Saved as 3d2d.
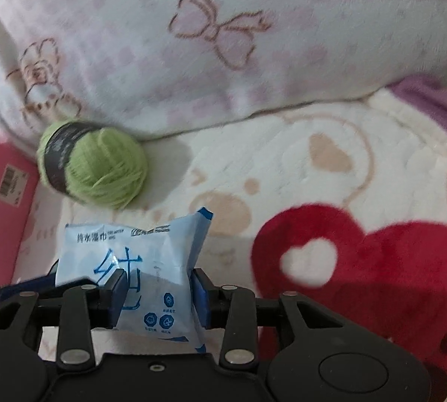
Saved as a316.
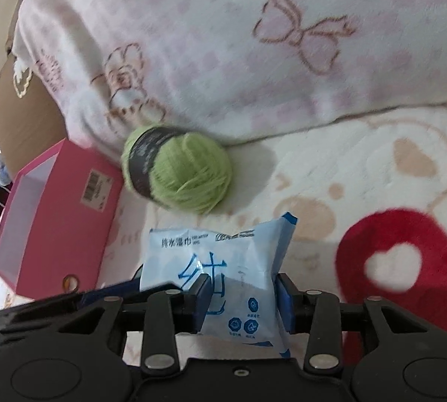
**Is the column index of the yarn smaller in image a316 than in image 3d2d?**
no

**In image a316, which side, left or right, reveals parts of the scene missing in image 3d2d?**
left

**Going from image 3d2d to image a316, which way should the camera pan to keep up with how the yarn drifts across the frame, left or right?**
right

